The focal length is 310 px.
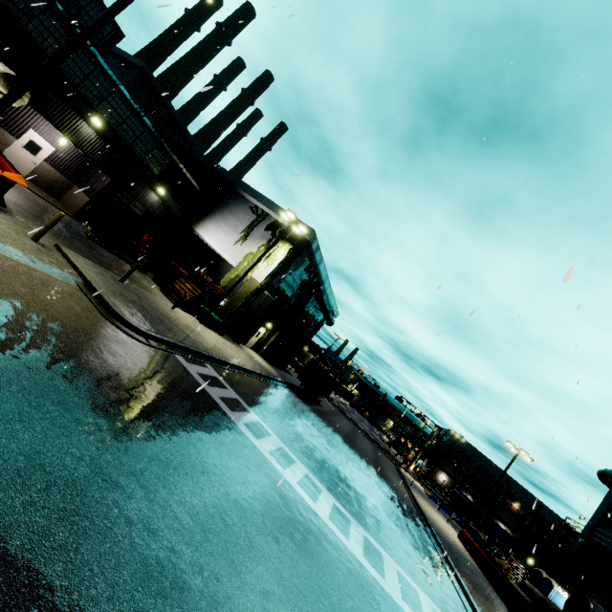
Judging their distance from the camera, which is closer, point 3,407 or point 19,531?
point 19,531

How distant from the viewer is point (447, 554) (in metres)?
17.5

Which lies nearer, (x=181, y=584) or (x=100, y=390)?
(x=181, y=584)

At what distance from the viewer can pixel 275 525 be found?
23.2 feet

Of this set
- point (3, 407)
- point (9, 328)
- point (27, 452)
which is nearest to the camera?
point (27, 452)

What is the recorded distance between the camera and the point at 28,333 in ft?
20.3

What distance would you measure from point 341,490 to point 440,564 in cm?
752

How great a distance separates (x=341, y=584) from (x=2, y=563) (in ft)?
22.4

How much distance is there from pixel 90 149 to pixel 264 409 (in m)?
18.3

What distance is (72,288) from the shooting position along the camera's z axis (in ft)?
32.6

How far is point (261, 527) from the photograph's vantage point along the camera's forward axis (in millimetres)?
6582

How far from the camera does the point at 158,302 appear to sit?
16.5 meters

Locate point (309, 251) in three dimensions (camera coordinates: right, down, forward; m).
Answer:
(0.28, -4.66, 25.94)

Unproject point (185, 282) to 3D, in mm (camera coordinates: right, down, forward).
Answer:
(-8493, -1645, 21484)

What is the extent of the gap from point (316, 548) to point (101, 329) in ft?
27.3

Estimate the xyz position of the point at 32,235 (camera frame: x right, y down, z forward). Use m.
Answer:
(-9.76, -2.51, 10.91)

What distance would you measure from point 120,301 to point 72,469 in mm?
8526

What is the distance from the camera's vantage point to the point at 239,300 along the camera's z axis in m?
23.0

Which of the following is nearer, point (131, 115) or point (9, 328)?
point (9, 328)

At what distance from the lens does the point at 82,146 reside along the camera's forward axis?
17.8 meters

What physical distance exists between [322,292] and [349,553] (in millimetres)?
24249

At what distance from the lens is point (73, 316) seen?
27.1ft

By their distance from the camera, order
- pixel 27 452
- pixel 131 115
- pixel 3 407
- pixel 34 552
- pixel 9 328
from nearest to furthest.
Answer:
pixel 34 552 < pixel 27 452 < pixel 3 407 < pixel 9 328 < pixel 131 115
